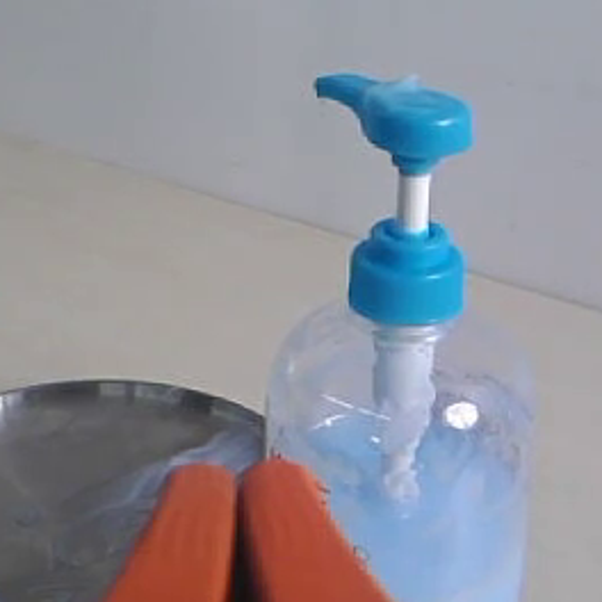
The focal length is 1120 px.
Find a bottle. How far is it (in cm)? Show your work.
Location: (400, 395)
Endpoints: (270, 383), (530, 394)
Size in pixels = √((530 − 270)² + (394 − 383)²) = 260 px
Actual size ≈ 8.5 cm
Distance = focal length × actual size ÷ size in pixels = 1120 × 8.5 ÷ 260 = 36.6 cm
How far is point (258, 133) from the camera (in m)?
0.894
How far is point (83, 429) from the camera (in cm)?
63.5
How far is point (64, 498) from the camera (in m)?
0.583
